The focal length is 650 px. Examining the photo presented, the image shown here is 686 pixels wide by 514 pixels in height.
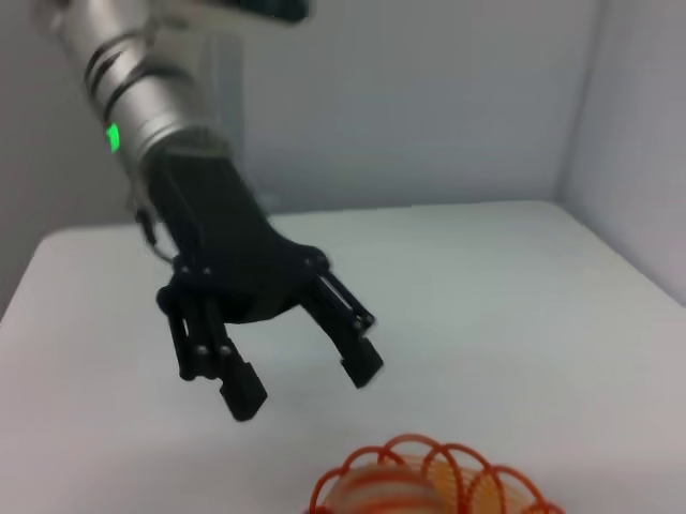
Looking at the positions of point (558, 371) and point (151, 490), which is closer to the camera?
point (151, 490)

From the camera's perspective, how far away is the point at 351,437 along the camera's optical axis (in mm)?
426

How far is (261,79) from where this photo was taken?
2.300 feet

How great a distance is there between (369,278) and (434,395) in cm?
17.1

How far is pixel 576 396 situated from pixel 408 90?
39.9cm

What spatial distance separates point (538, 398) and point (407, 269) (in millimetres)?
205

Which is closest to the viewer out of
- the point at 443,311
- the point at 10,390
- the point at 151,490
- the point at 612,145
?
the point at 151,490

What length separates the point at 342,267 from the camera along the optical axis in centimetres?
62.8

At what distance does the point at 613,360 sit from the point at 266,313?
318mm

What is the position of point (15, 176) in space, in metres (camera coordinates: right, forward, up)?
(-0.379, 0.742, 0.093)

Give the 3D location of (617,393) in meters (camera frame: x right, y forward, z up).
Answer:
(0.190, 0.466, -0.096)

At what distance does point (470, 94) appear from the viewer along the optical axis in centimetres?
73.5

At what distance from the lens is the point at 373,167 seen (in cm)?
76.3

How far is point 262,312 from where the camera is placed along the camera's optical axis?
298mm

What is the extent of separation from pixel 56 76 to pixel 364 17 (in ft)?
1.093

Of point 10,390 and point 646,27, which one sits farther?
point 646,27

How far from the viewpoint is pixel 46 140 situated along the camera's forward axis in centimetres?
73.1

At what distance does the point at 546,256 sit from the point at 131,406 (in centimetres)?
41.5

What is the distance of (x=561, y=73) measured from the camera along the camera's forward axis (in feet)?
2.418

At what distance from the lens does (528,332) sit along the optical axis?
1.752 ft

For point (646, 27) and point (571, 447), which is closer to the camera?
point (571, 447)

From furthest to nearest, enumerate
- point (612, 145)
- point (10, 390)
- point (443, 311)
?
point (612, 145) > point (443, 311) > point (10, 390)

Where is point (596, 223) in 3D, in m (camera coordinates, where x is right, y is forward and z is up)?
(0.275, 0.730, 0.039)
